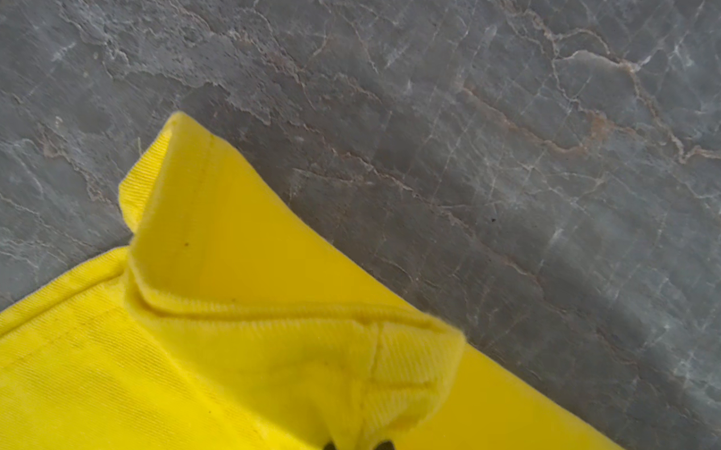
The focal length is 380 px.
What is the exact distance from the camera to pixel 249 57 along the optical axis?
166 mm

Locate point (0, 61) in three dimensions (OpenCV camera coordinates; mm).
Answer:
(-148, -63, 155)

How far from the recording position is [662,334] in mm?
204

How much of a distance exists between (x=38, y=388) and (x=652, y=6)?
0.32m

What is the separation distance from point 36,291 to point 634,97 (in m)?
0.29

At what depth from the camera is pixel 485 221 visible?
18.6cm

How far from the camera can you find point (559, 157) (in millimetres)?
186

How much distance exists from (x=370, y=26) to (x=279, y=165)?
0.07 metres

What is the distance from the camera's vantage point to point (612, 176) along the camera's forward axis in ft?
0.62

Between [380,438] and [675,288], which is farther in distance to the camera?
[675,288]

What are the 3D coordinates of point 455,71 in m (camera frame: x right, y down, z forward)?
(0.042, -0.063, 0.176)

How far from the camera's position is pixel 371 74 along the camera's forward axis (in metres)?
0.17

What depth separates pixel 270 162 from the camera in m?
0.17

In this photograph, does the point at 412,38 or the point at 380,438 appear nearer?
the point at 380,438

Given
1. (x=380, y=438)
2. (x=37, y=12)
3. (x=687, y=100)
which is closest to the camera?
(x=380, y=438)

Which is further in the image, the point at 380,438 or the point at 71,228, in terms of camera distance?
the point at 71,228

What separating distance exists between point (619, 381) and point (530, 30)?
172mm

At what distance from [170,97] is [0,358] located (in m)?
0.13

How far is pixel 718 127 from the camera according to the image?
19.4cm

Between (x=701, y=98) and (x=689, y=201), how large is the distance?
4.5 cm

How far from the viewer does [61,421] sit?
16.6 centimetres

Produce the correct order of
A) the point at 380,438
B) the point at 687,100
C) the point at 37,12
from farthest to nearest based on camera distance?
1. the point at 687,100
2. the point at 37,12
3. the point at 380,438

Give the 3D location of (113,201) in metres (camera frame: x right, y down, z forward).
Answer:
(-0.109, -0.010, 0.165)
